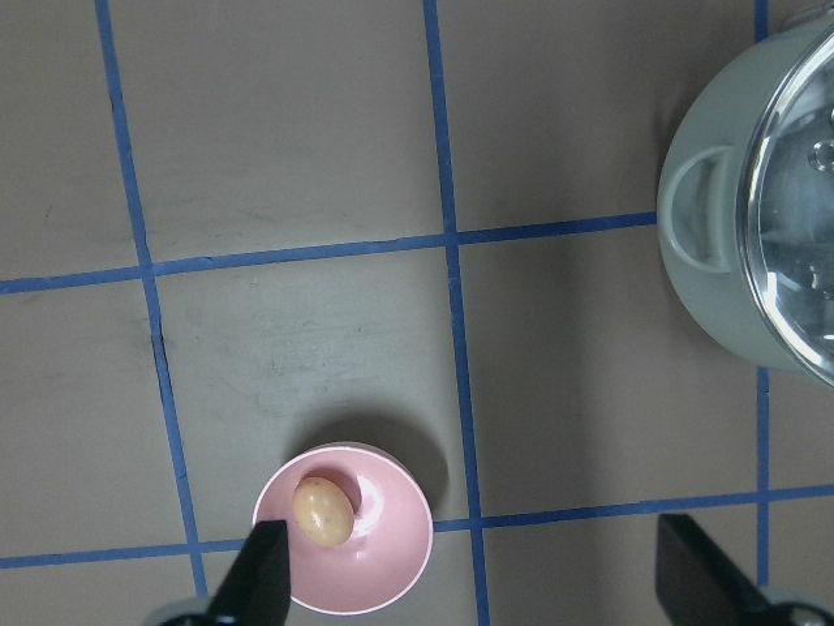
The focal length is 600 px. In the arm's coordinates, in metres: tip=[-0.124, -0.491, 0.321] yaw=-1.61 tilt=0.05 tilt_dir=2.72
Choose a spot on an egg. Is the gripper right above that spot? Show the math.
Egg: at (323, 511)
Spot straight below the gripper: (444, 325)
Error right in the picture ≈ -0.094 m
Error up in the picture ≈ -0.139 m
Picture right, in the arm's axes = (cos(yaw), sin(yaw)) = (cos(-1.61), sin(-1.61)) = (-0.039, -0.999)
Picture up, in the arm's axes = (-sin(yaw), cos(yaw)) = (0.999, -0.039)
Move = error right * picture right + error up * picture up = -0.094 * (-0.039, -0.999) + (-0.139) * (0.999, -0.039) = (-0.135, 0.099) m
Target = tip + move = (-0.124, -0.491) + (-0.135, 0.099) = (-0.259, -0.392) m
Length of the move = sqrt((-0.135)^2 + 0.099^2) = 0.167 m
Lined up (within 0.02 m)? 0.167 >= 0.02, so no
